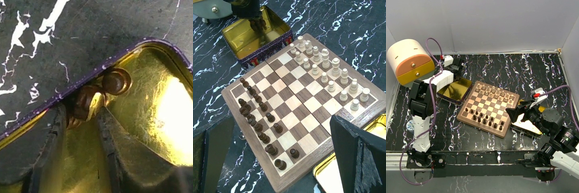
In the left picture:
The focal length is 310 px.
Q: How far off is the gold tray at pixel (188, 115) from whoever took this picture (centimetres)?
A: 17.3
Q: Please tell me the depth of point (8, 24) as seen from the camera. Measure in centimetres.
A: 18.8
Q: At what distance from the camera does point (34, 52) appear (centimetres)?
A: 18.7
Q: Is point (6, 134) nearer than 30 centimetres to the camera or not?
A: yep
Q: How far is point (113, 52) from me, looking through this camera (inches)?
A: 7.1
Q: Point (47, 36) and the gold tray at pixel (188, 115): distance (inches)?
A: 3.7
